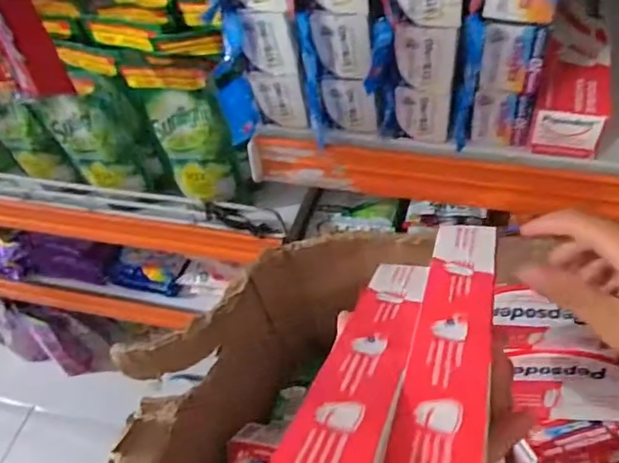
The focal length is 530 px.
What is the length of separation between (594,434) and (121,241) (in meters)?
0.508

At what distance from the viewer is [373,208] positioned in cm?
55.9

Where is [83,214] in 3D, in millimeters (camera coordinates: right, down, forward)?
(-236, -16, 607)

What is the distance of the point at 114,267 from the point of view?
771mm

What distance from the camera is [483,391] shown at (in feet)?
0.700

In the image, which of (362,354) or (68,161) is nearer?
(362,354)

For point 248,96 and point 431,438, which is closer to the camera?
point 431,438

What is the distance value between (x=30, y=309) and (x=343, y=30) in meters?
0.854

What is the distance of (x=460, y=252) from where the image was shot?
0.305 metres

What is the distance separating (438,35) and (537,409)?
0.280m

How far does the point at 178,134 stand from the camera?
508mm

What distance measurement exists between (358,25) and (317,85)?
54 millimetres

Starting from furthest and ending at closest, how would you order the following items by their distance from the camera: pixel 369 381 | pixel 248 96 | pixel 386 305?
pixel 248 96
pixel 386 305
pixel 369 381

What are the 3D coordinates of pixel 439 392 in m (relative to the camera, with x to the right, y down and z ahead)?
(0.056, 0.069, 0.217)

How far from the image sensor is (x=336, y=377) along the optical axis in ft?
0.756

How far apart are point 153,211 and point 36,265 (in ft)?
1.161

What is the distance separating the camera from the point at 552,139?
1.091 feet

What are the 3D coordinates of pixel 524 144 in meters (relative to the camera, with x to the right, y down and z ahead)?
(0.148, -0.059, 0.353)

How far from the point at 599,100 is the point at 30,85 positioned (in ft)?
1.166

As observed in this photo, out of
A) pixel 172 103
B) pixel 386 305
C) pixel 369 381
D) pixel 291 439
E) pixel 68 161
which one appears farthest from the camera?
pixel 68 161

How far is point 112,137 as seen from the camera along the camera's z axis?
20.44 inches

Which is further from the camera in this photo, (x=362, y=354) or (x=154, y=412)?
(x=154, y=412)

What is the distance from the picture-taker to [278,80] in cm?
37.9
